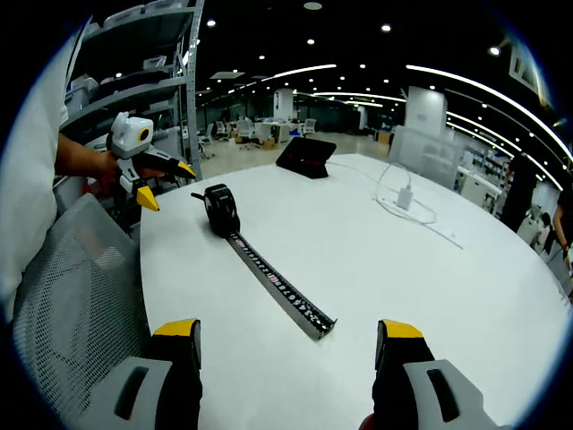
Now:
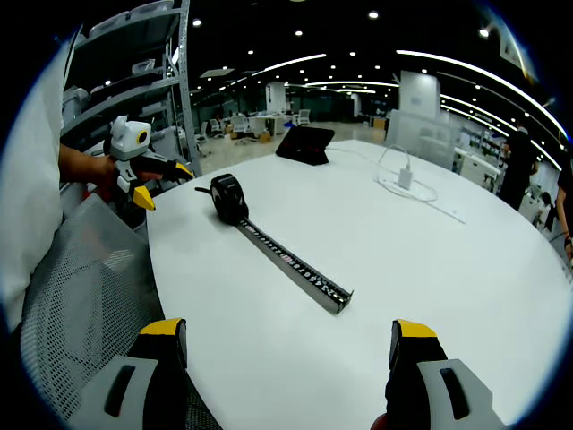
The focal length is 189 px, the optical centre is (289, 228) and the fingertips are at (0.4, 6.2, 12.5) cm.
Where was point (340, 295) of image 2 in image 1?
[323, 322]
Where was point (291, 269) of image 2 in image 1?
[276, 290]
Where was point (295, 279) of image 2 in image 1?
[279, 301]
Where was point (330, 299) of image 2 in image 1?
[313, 326]
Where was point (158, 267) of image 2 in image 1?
[147, 275]
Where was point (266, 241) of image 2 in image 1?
[254, 258]
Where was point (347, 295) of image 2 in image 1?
[331, 322]
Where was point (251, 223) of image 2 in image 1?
[241, 237]
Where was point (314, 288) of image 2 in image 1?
[297, 313]
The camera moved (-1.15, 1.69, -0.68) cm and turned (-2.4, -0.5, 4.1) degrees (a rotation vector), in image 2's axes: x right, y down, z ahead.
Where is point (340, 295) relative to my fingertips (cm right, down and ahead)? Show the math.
In image 1: (323, 322)
Lens distortion: too large to triangulate
Estimated depth ~ 19.9 cm
Right of the camera ~ 5.7 cm
Down from the camera ~ 7.6 cm
From the fingertips = (right, down, depth) - fingertips = (5.7, 7.6, 19.9) - (0.4, 6.2, 12.5) = (5.3, 1.4, 7.4) cm
Would the fingertips close on that exact spot? no
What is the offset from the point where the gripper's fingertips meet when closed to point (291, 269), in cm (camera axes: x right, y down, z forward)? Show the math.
In image 1: (276, 290)
Lens distortion: too large to triangulate
Estimated depth ~ 24.1 cm
Right of the camera = (x - centre x) * depth / focal length = (291 - 289) * 24.1 / 189 = 0.3 cm
Down from the camera = (y - centre y) * depth / focal length = (269 - 228) * 24.1 / 189 = 5.2 cm
From the fingertips = (right, down, depth) - fingertips = (0.3, 5.2, 24.1) - (0.4, 6.2, 12.5) = (-0.1, -1.0, 11.6) cm
Would the fingertips close on that exact spot? no
